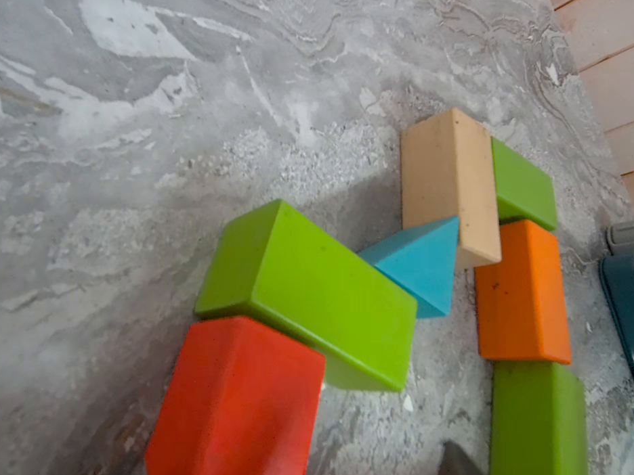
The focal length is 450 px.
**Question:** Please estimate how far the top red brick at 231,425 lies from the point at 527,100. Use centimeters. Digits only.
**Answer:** 31.2

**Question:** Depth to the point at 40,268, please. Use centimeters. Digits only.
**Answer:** 10.4

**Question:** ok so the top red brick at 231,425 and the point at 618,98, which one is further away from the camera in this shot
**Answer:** point at 618,98

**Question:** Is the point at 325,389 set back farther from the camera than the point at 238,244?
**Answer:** yep

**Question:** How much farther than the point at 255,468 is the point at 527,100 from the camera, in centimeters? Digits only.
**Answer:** 22.8

